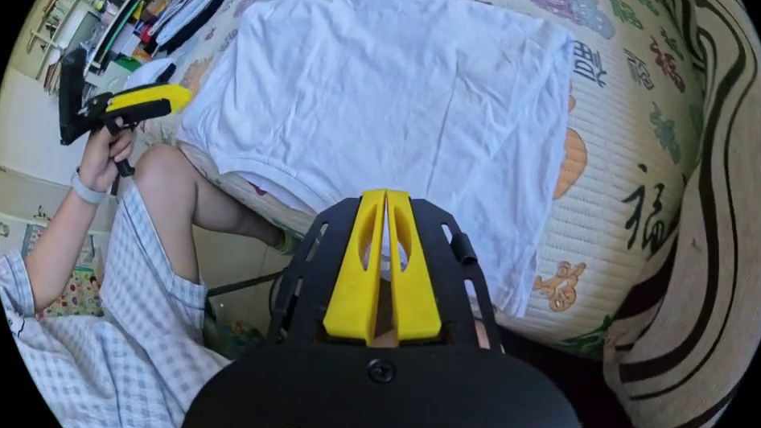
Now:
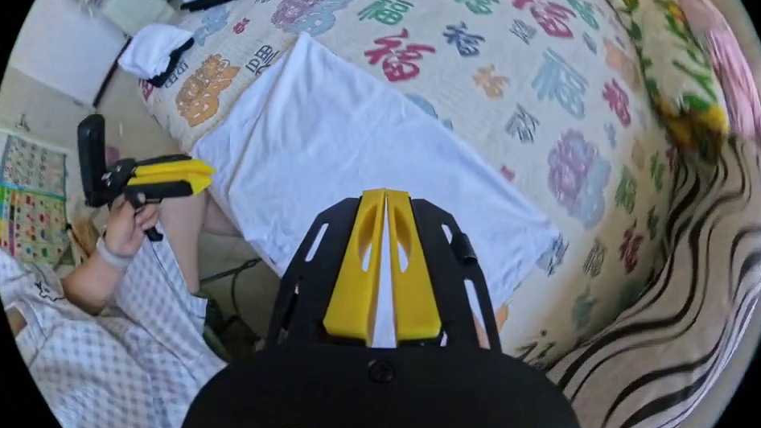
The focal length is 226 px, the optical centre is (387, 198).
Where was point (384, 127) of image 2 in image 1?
[340, 17]
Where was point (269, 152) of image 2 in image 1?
[243, 88]
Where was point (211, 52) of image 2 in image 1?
[190, 63]
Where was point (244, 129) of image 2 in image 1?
[220, 83]
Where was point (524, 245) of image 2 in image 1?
[545, 53]
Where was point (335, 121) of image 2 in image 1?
[296, 36]
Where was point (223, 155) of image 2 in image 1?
[204, 116]
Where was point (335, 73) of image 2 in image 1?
[290, 11]
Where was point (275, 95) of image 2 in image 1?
[243, 50]
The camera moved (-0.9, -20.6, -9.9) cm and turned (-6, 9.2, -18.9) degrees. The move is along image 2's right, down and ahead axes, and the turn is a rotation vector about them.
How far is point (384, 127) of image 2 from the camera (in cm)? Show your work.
Match in image 1: (340, 17)
Lens distortion: too large to triangulate
Depth ≈ 33.5 cm
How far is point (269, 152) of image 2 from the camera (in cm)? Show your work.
Match in image 1: (243, 88)
Lens distortion: too large to triangulate
Depth ≈ 34.0 cm
